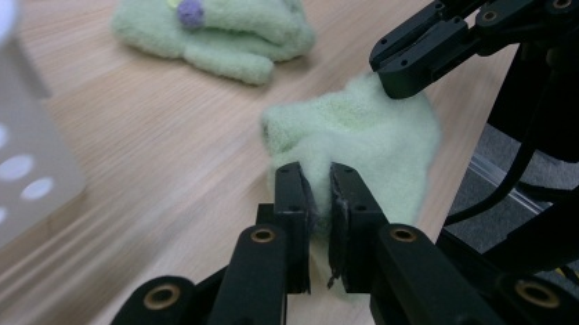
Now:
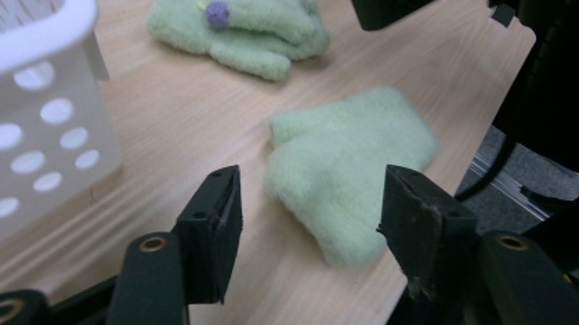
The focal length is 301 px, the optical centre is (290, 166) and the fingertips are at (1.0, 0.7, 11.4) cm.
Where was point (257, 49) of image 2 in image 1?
[236, 50]
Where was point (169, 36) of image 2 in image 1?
[137, 39]
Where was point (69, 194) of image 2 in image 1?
[21, 228]
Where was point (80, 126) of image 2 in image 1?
[22, 153]
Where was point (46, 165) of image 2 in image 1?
out of view
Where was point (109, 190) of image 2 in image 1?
[71, 219]
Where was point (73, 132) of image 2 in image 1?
[14, 160]
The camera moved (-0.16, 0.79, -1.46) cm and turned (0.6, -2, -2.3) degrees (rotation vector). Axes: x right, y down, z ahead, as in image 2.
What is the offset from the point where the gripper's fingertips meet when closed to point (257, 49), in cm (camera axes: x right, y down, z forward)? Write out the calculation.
In image 1: (236, 50)
Lens distortion: small
Corrected for the turn = (236, 50) rotated by (-0.6, 2, 2.3) degrees = (252, 52)
Disparity in x = 252 - 257 = -5 px, too small to triangulate
Depth by eye ~ 19.0 cm
Right of the camera = (x - centre x) * depth / focal length = (257 - 290) * 19.0 / 301 = -2.1 cm
Down from the camera = (y - centre y) * depth / focal length = (49 - 166) * 19.0 / 301 = -7.4 cm
From the fingertips = (right, down, depth) - fingertips = (-2.1, -7.4, 19.0) - (1.0, 0.7, 11.4) = (-3.1, -8.1, 7.6) cm
Would the fingertips close on that exact spot? no
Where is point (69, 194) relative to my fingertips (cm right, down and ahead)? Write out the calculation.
In image 1: (21, 228)
Lens distortion: small
Corrected for the turn = (21, 228) rotated by (-0.6, 2, 2.3) degrees = (37, 219)
Disparity in x = 37 - 69 = -32 px
Pixels from centre = 37 - 290 = -253 px
Depth = (focal length * move right - pixels from centre * move ahead) / disparity = (301 * (-0.16) - (-253) * (-1.46)) / (-32) = (-48.16 - 369.38) / (-32) = -417.54 / (-32) = 13.0 cm
Right of the camera = (x - centre x) * depth / focal length = (69 - 290) * 13.0 / 301 = -9.5 cm
Down from the camera = (y - centre y) * depth / focal length = (194 - 166) * 13.0 / 301 = 1.2 cm
From the fingertips = (right, down, depth) - fingertips = (-9.5, 1.2, 13.0) - (1.0, 0.7, 11.4) = (-10.5, 0.5, 1.6) cm
Would the fingertips close on that exact spot? no
